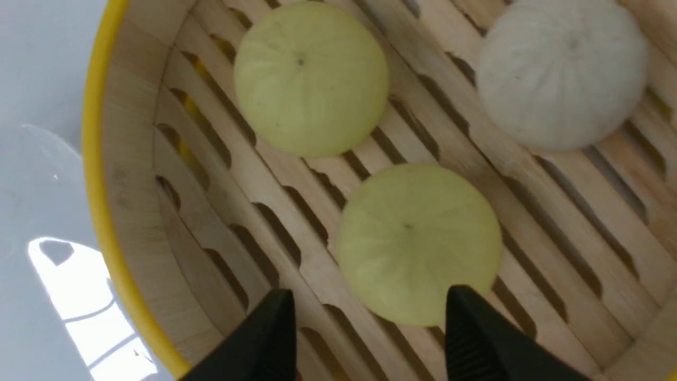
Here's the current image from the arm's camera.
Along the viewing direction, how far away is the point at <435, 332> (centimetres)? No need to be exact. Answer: Somewhere near 18 cm.
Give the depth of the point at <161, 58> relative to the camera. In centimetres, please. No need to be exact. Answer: Looks like 20 cm.
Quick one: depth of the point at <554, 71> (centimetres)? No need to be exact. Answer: Close to 15 cm.
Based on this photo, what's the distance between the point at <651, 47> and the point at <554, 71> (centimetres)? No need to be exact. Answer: Around 5 cm, point to point.
